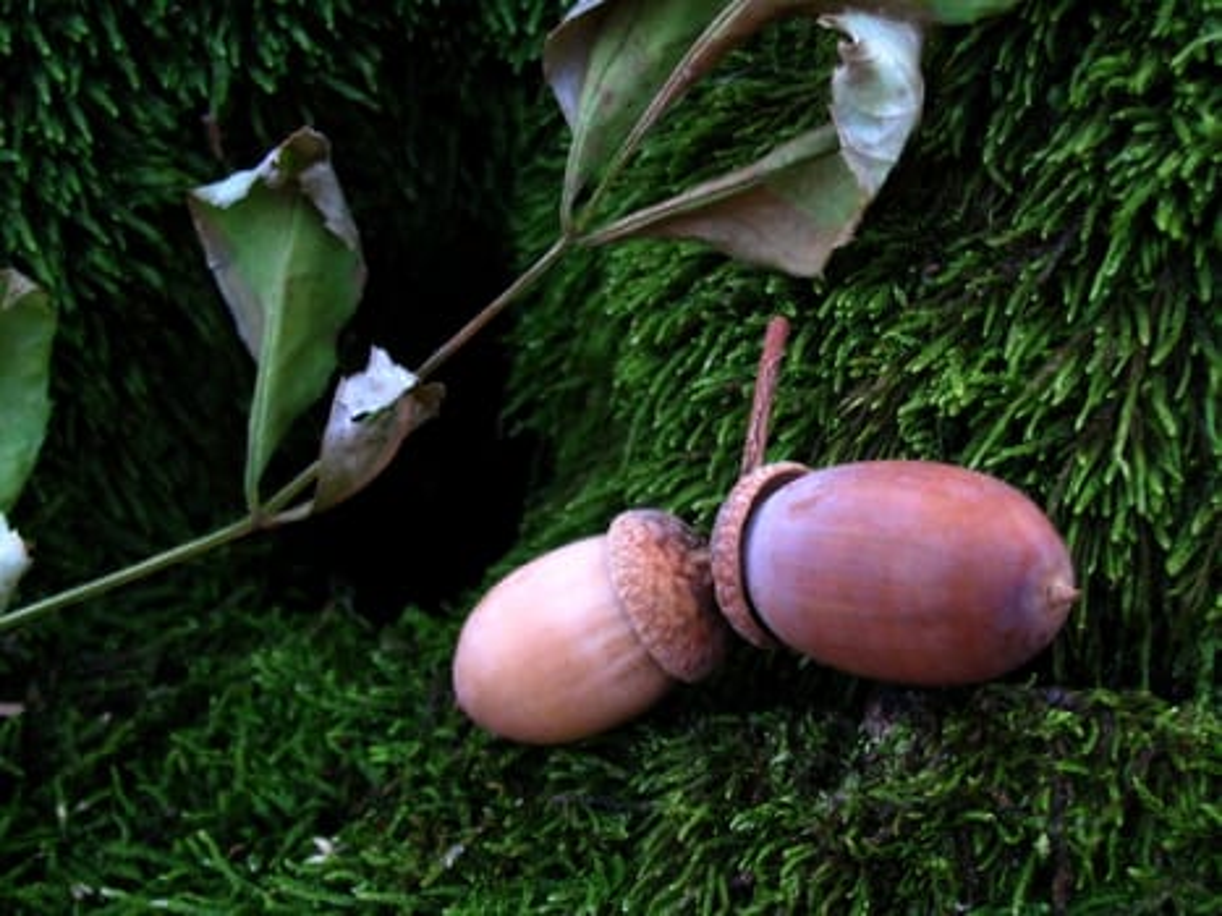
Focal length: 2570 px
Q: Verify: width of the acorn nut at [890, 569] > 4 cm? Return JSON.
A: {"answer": false}
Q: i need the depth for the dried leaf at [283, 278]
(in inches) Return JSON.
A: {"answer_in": 8.8}
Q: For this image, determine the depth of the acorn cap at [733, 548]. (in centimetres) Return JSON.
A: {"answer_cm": 20.5}
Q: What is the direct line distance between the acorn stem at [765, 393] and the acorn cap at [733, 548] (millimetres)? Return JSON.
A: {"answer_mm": 14}
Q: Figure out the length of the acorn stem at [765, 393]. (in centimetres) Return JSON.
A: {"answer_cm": 1.3}
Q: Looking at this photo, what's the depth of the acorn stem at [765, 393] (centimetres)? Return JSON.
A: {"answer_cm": 21.0}
